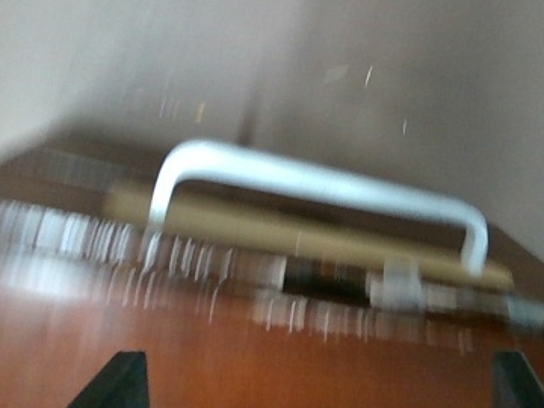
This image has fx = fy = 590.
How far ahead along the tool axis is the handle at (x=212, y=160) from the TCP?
The handle at (x=212, y=160) is 11.2 centimeters ahead.

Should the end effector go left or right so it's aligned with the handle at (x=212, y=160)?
Left, I think.

